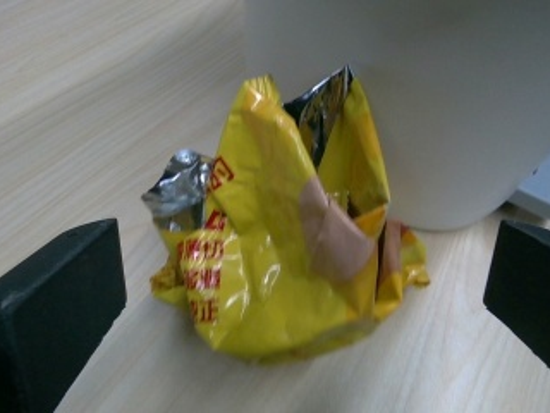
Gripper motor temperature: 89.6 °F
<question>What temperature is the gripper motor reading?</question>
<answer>89.6 °F</answer>
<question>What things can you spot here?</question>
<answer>I can see a crumpled wrapper, a white rounded object, a pale wood-grain surface and two dark gripper fingers.</answer>
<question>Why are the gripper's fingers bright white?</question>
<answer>They aren't white; the gripper's fingers are black or very dark.</answer>
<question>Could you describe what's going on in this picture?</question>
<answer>A crumpled yellow wrapper with red writing and a shiny silver lining sits on a pale wood-grain surface. A plain white object with a rounded base stands behind it, and two dark gripper fingers show at the left and right edges.</answer>
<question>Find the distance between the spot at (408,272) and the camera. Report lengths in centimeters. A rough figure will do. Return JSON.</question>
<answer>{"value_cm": 17}</answer>
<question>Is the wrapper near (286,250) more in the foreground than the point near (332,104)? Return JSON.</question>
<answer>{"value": true}</answer>
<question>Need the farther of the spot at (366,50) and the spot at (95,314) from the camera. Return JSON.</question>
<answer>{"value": "spot at (366,50)"}</answer>
